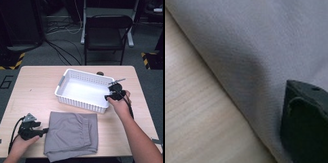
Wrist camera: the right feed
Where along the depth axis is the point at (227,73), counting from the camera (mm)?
127 mm
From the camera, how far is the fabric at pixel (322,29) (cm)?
13.5 cm
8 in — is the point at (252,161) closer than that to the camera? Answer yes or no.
Yes
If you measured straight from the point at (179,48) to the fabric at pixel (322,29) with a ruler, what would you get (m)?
0.065 m
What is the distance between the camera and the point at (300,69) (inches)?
4.6 in
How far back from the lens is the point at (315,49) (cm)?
12.7 cm
